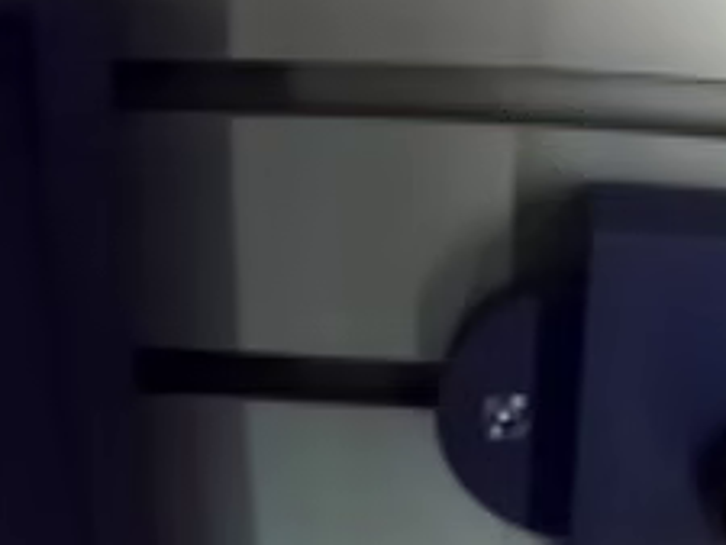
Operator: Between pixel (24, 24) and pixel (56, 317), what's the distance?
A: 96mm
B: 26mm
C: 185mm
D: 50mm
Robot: D: 50mm
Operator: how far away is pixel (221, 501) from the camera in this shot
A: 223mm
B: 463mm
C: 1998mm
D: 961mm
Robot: A: 223mm
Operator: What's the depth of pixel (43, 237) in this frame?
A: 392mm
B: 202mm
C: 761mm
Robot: B: 202mm
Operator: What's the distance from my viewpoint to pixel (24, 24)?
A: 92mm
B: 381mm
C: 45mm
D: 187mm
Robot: D: 187mm
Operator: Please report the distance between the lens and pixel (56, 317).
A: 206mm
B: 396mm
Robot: A: 206mm
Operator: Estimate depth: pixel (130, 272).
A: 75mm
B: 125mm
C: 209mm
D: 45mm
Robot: C: 209mm
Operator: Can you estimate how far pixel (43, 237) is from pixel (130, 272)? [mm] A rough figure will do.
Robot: 17mm
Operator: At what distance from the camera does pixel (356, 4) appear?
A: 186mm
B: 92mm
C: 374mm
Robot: A: 186mm
